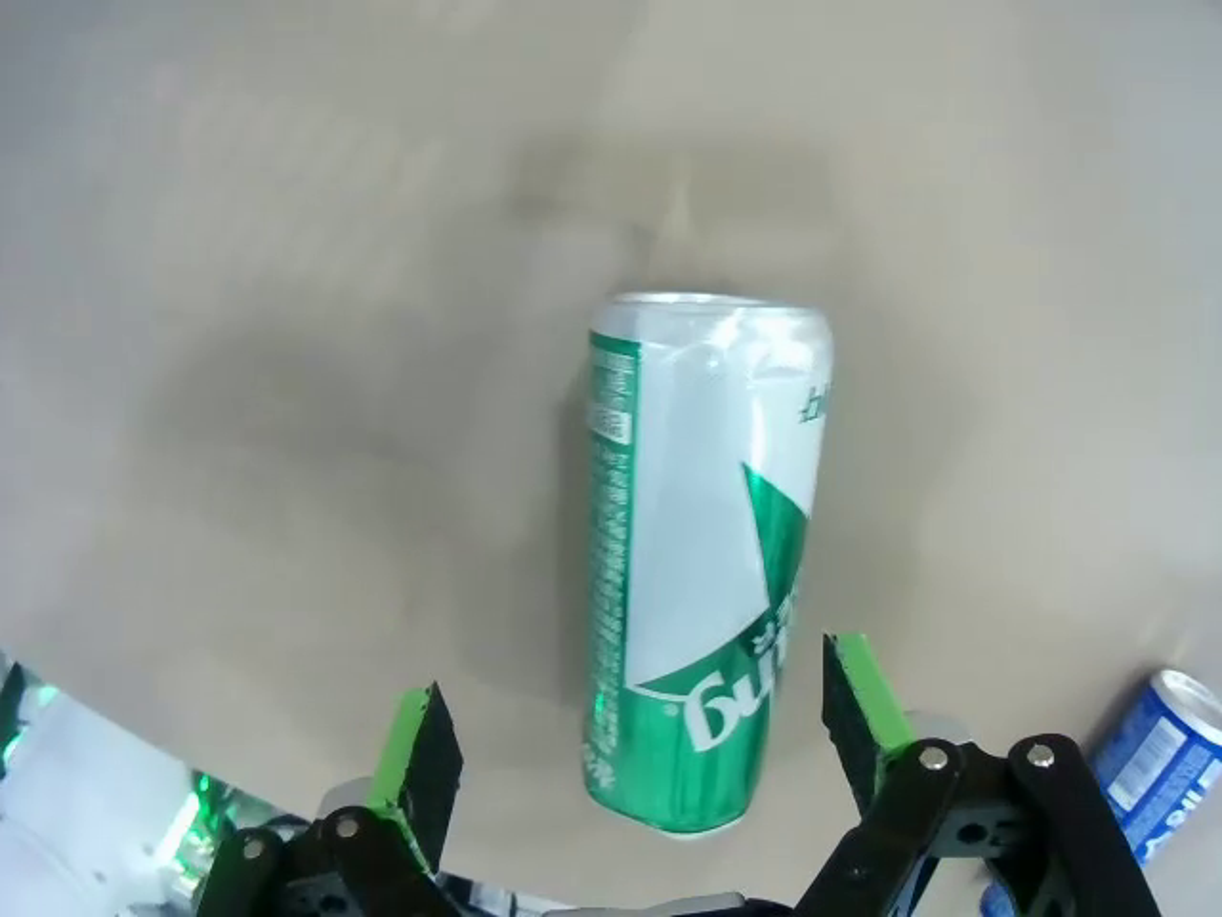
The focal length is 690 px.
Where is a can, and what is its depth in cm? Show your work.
Location: (705, 575)
Endpoints: (588, 560), (798, 568)
Size in pixels = √((798 − 588)² + (568 − 560)²) = 210 px
Real size ≈ 4.8 cm
Distance = focal length × real size / size in pixels = 690 × 4.8 / 210 = 15.8 cm
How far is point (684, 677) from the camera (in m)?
0.154
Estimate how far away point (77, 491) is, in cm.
19.9
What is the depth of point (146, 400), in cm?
18.8
